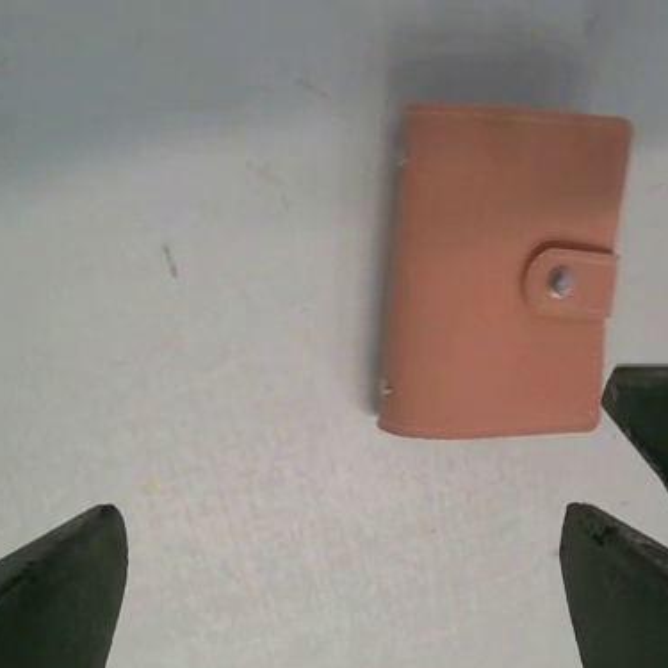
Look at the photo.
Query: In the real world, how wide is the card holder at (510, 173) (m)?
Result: 0.076 metres
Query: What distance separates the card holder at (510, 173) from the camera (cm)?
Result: 23.5 centimetres
